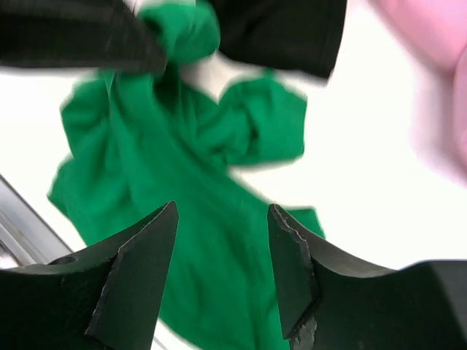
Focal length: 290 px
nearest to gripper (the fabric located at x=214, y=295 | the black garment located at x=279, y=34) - The fabric
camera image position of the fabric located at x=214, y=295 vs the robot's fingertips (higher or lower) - Lower
